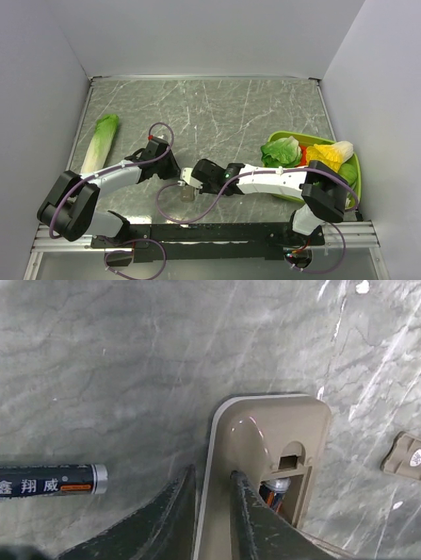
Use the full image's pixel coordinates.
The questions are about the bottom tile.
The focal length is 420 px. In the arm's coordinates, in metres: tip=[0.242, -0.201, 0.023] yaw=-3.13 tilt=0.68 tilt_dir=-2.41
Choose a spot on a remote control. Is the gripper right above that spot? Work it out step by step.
Remote control: pixel (258, 431)
Where the gripper would land: (194, 460)
Offset right in the picture: about 0.019 m
Offset up in the picture: about 0.014 m
Picture right, in the arm's axes = (cos(yaw), sin(yaw)) = (cos(-3.13), sin(-3.13)) = (-1.000, -0.012)
Picture up, in the arm's axes = (-sin(yaw), cos(yaw)) = (0.012, -1.000)
Move = offset right * picture right + offset up * picture up = 0.019 * (-1.000, -0.012) + 0.014 * (0.012, -1.000) = (-0.019, -0.014) m
Target = tip + move = (0.242, -0.201) + (-0.019, -0.014) = (0.223, -0.215) m
Length of the move = sqrt((-0.019)^2 + (-0.014)^2) = 0.024 m
Lined up (within 0.02 m)? 0.024 >= 0.02, so no
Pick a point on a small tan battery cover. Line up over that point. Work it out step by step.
Small tan battery cover: pixel (415, 456)
Where the gripper would land: (194, 460)
Offset right in the picture: about 0.137 m
Offset up in the picture: about -0.036 m
Picture right, in the arm's axes = (cos(yaw), sin(yaw)) = (cos(-3.13), sin(-3.13)) = (-1.000, -0.012)
Picture up, in the arm's axes = (-sin(yaw), cos(yaw)) = (0.012, -1.000)
Move = offset right * picture right + offset up * picture up = 0.137 * (-1.000, -0.012) + (-0.036) * (0.012, -1.000) = (-0.137, 0.034) m
Target = tip + move = (0.242, -0.201) + (-0.137, 0.034) = (0.105, -0.167) m
Length of the move = sqrt((-0.137)^2 + 0.034^2) = 0.141 m
Already lined up (within 0.02 m)? 0.141 >= 0.02, so no
